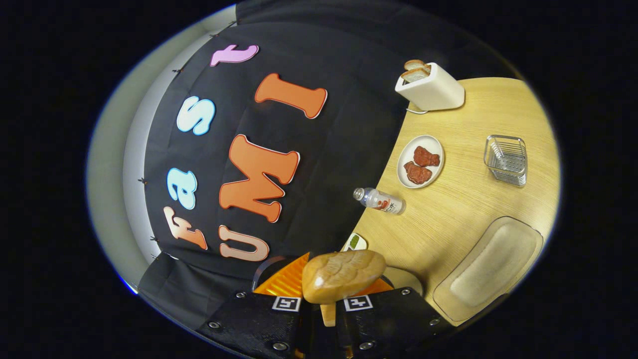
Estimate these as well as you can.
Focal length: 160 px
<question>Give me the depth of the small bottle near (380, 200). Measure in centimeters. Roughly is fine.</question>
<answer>Measured from the camera, the small bottle near (380, 200) is 45 cm away.</answer>
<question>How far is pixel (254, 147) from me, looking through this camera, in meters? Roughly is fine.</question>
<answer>Pixel (254, 147) is at a depth of 0.58 m.</answer>
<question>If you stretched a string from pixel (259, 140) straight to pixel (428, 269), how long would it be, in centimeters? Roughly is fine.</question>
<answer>A straight line from pixel (259, 140) to pixel (428, 269) would be 76 cm long.</answer>
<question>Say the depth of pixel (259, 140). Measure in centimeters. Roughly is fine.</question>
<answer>In this image, the depth of pixel (259, 140) is roughly 58 cm.</answer>
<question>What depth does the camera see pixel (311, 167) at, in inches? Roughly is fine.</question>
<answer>The depth of pixel (311, 167) is 26 in.</answer>
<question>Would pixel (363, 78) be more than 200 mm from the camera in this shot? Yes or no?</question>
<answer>Yes.</answer>
